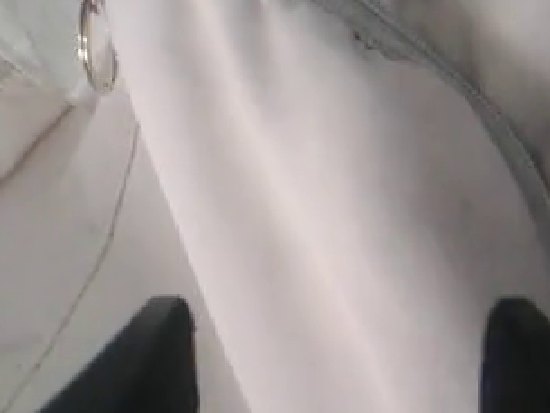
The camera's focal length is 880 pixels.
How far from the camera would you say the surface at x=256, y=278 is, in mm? Its depth is about 192 millimetres.
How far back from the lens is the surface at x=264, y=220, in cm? 19.3 centimetres.
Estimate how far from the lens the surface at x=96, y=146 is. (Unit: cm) Roughly 32.9 centimetres.
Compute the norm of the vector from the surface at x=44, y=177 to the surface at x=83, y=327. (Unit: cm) Roughly 6.7 centimetres in a straight line.
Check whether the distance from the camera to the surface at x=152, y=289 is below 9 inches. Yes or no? no
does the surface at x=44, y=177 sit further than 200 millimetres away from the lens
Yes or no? yes
